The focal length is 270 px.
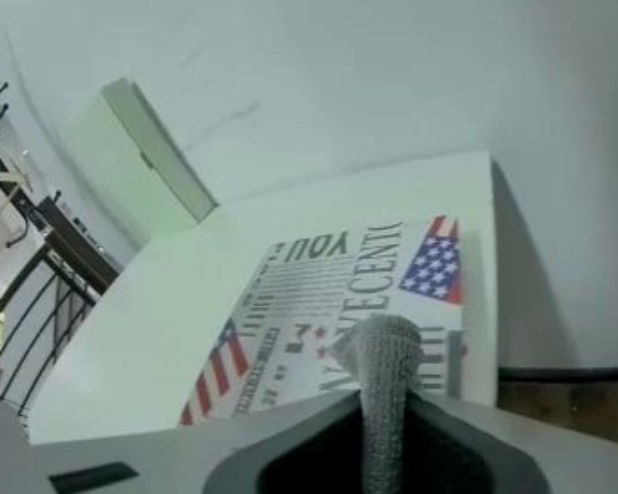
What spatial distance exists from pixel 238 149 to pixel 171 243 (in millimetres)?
272

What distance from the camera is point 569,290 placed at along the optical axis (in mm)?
331

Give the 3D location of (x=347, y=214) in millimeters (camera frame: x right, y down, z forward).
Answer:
(43, -38, 313)

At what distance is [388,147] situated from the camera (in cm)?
34.1

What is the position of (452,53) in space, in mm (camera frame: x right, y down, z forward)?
(137, -209, 230)

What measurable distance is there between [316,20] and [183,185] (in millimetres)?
405

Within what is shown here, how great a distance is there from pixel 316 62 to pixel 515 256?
40.1 centimetres

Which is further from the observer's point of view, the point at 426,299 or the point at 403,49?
the point at 403,49

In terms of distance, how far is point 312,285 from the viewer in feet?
0.625

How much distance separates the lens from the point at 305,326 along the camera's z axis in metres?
0.164

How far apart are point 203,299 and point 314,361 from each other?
0.248 metres

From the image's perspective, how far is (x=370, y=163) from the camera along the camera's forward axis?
36.9 cm

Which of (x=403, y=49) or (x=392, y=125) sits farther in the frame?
(x=392, y=125)

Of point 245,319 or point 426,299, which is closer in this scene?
point 426,299

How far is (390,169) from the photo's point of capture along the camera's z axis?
0.346m

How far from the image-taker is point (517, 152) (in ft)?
0.840

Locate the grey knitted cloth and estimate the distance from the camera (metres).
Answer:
[377, 346], 0.093 metres

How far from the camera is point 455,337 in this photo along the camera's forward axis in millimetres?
107
